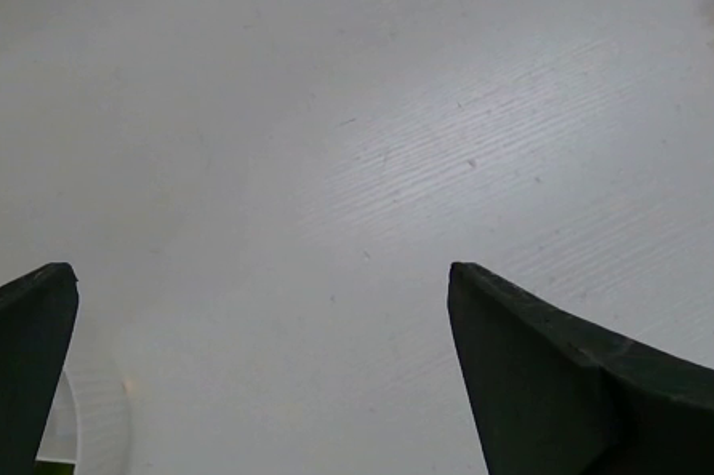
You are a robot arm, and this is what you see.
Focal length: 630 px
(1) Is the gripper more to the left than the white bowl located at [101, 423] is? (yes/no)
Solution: No
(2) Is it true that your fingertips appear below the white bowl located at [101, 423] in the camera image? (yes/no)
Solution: No
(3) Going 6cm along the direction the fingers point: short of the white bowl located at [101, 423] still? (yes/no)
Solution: No
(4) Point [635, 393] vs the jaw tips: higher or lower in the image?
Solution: Lower
